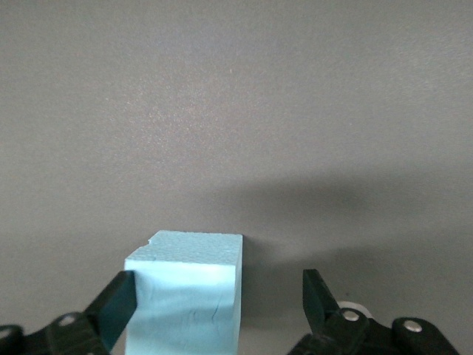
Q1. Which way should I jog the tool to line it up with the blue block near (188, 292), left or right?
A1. left

